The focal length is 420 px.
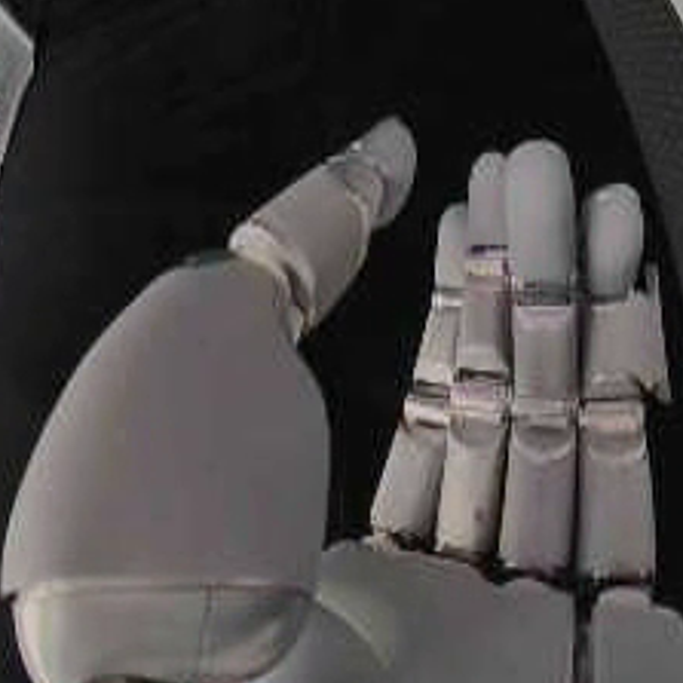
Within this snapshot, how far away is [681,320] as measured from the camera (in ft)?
0.85

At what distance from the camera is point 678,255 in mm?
252

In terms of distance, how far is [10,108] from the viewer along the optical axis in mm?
1142

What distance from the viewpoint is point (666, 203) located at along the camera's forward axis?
0.26 m

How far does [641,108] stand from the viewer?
26.8 centimetres

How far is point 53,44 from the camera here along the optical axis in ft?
3.96

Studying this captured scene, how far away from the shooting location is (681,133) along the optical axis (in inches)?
8.51

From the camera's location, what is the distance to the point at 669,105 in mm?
223
